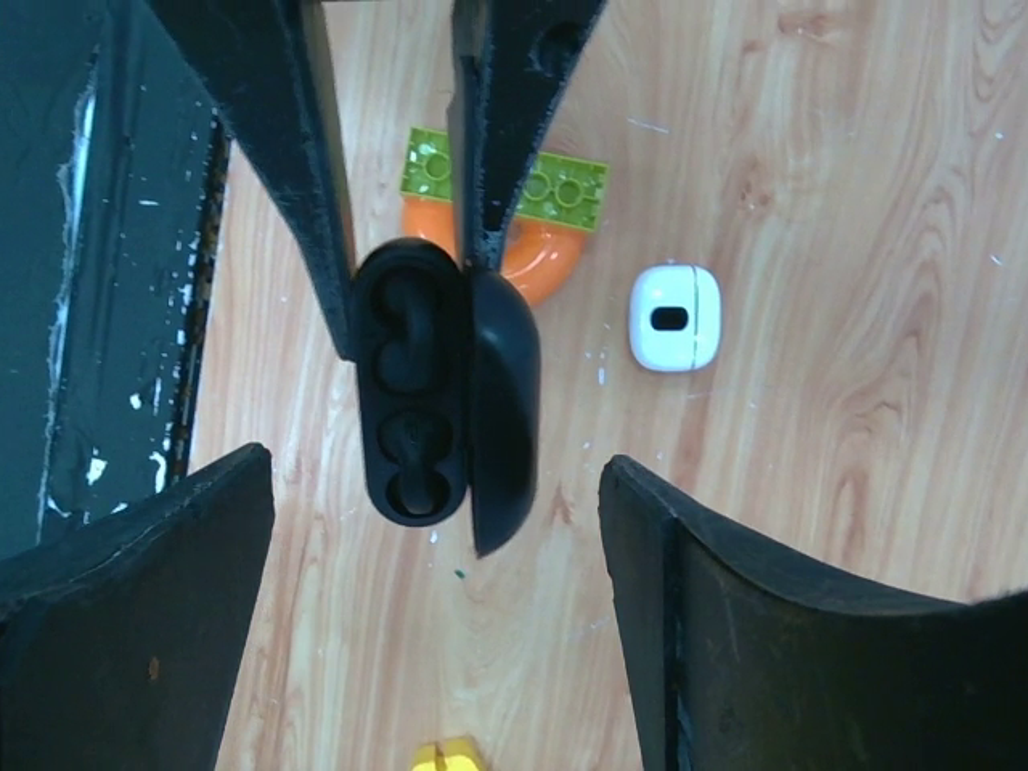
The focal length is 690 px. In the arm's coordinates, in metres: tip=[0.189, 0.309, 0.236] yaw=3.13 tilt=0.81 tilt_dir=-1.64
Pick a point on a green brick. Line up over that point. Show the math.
Green brick: at (566, 183)
Where the gripper would land: (434, 464)
Error right in the picture ≈ 0.065 m
Error up in the picture ≈ 0.100 m
Picture right, in the arm's axes = (cos(yaw), sin(yaw)) = (cos(3.13), sin(3.13)) = (-1.000, 0.012)
Picture up, in the arm's axes = (-sin(yaw), cos(yaw)) = (-0.012, -1.000)
Move = error right × picture right + error up × picture up = 0.065 × (-1.000, 0.012) + 0.100 × (-0.012, -1.000) = (-0.066, -0.099) m
New position = tip + move = (0.189, 0.309) + (-0.066, -0.099) = (0.123, 0.210) m
Distance to move = √((-0.066)² + (-0.099)²) = 0.119 m
Lined up already (within 0.02 m)? 0.119 ≥ 0.02, so no
